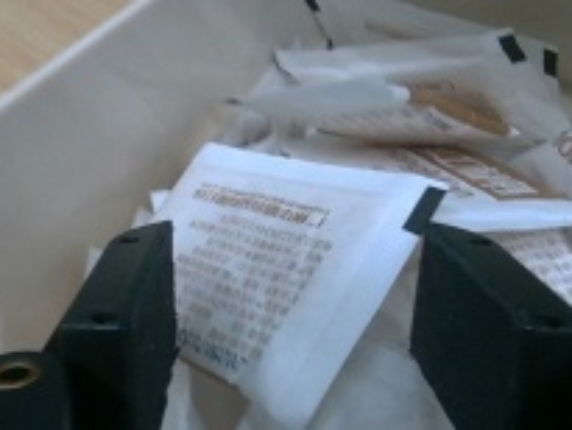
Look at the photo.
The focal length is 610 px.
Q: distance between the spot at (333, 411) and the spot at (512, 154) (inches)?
3.3
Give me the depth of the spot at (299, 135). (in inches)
5.8
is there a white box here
yes
